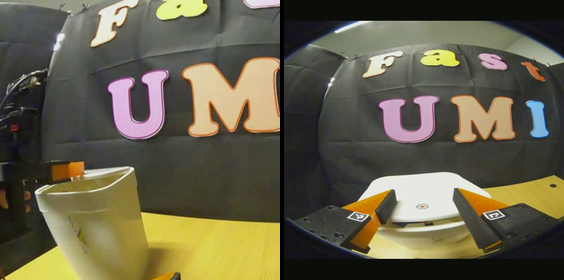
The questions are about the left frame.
Query: What is the distance between the wooden desk at pixel (265, 269) and pixel (214, 142), measured point to point? Measure in mm. Roughly is fine.
Result: That's roughly 496 mm.
Query: Now find how far pixel (255, 202) is from the white desktop bin at pixel (99, 234). Measure in mm. Roughly is fine.
Result: Somewhere around 549 mm.
Query: For this image, is the camera closer to pixel (265, 92) or not, when compared with the wooden desk at pixel (265, 269)? Reply YES or NO.
Result: NO.
